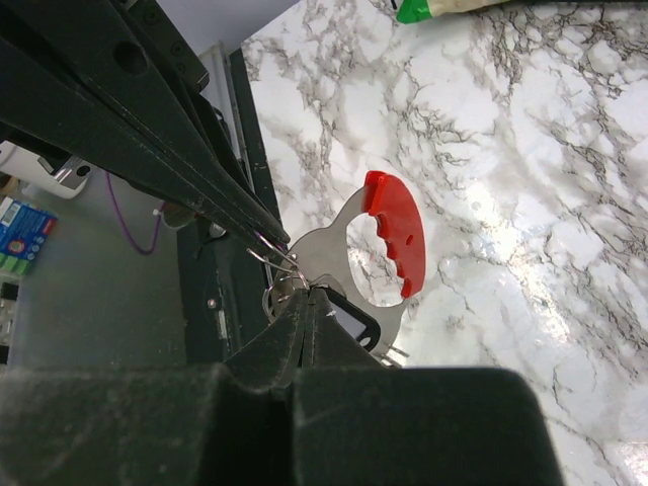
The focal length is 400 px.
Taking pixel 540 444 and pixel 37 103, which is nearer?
pixel 540 444

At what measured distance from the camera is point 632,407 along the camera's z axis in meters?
0.27

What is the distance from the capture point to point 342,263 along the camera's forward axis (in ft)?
0.58

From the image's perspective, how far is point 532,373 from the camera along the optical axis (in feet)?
1.01

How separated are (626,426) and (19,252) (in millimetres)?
875

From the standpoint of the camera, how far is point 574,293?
0.31 meters

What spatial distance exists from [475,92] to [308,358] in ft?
1.37

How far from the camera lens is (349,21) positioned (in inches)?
21.94

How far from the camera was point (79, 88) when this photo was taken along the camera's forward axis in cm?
11.1

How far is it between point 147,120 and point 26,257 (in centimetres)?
76.9

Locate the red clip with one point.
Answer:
(398, 236)

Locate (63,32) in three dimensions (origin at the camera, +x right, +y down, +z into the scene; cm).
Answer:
(-6.8, -5.5, 10.2)

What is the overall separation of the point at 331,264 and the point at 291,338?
0.08 m

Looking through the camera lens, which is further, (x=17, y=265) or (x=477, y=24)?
(x=17, y=265)

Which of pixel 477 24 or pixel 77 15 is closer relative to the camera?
pixel 77 15

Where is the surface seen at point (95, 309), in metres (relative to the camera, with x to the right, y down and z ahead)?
(-0.346, 0.096, 0.590)

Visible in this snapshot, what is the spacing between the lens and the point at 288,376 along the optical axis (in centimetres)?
7.3

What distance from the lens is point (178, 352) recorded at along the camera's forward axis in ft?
1.58
